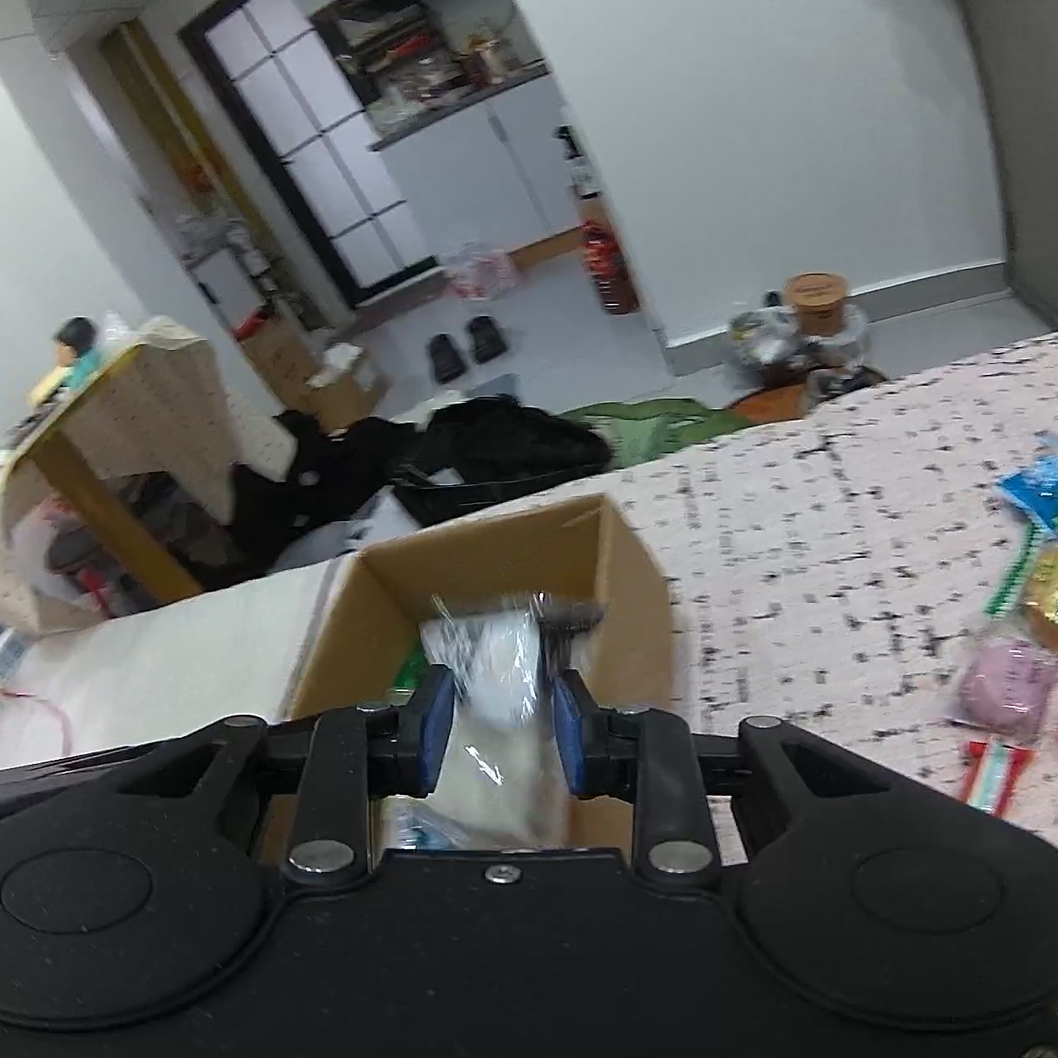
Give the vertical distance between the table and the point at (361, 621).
8.6 cm
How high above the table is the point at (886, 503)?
0.0 cm
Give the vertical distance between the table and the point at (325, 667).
9.9 cm
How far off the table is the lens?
27.8 cm
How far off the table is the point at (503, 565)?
7.5 cm
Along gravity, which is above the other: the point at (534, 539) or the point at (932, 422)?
the point at (534, 539)
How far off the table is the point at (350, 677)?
8.1 cm
